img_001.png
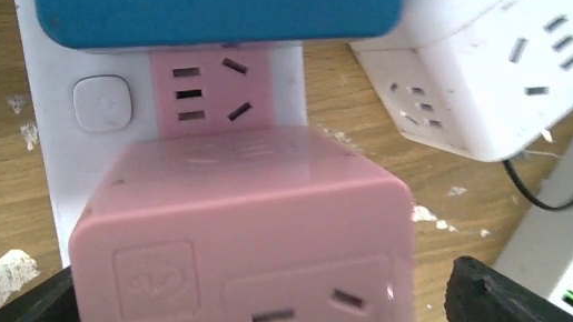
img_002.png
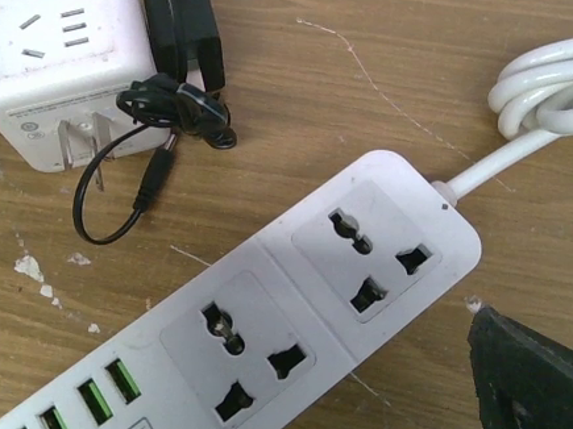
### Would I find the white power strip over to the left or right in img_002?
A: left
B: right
A

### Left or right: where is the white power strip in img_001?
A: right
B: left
B

